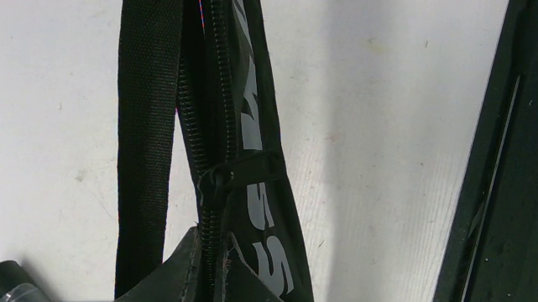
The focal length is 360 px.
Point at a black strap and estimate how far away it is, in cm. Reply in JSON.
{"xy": [144, 116], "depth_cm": 11.2}
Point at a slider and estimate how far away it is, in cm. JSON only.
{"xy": [224, 173], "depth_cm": 12.6}
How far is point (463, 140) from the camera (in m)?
0.33
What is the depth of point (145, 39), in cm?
10.8
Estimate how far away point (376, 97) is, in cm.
35.8
